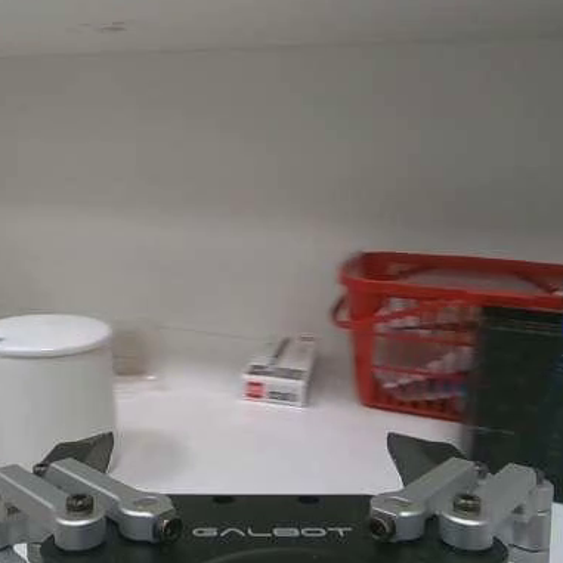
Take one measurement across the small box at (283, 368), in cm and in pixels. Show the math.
Real span ≈ 5.7 cm
Opposite edges: (248, 363), (310, 372)
Span in pixels = sqrt((310 - 248)^2 + (372 - 363)^2) = 63 px
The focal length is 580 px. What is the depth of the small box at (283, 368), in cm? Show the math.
Distance = focal length * real span / span in pixels = 580 * 5.7 / 63 = 52.5 cm
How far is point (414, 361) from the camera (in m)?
0.473
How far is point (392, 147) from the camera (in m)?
0.600
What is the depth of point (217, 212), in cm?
67.7
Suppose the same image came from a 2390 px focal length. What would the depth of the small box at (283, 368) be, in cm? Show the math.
Distance = focal length * real span / span in pixels = 2390 * 5.7 / 63 = 216.2 cm
